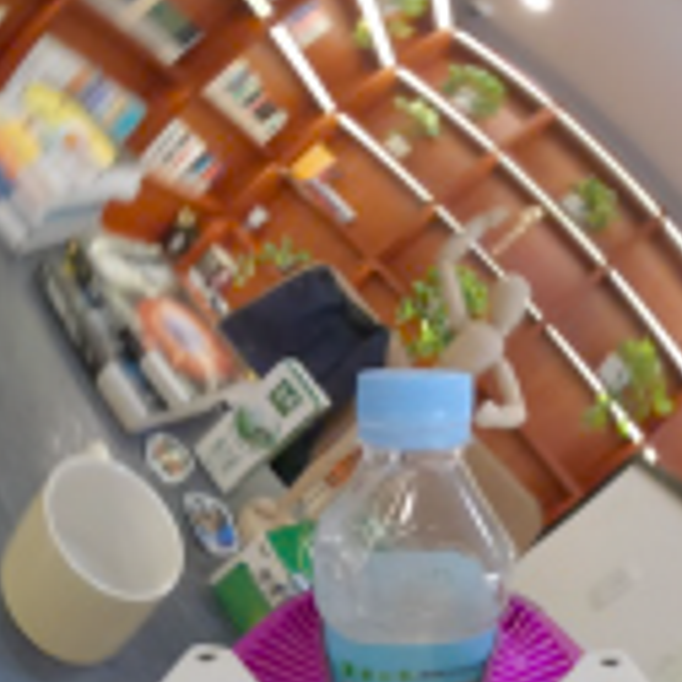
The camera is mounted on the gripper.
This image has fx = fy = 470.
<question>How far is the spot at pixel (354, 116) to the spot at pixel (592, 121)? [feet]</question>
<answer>Approx. 4.4 feet</answer>
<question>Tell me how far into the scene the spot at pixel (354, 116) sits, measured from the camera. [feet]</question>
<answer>Approx. 8.4 feet</answer>
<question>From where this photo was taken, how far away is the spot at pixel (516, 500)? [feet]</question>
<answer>Approx. 3.2 feet</answer>
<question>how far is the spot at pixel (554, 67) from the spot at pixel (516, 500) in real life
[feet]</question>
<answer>Approx. 7.6 feet</answer>
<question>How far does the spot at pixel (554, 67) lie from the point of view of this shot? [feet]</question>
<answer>Approx. 6.8 feet</answer>
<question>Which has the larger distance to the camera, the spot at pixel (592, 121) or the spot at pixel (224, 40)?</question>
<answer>The spot at pixel (592, 121)</answer>
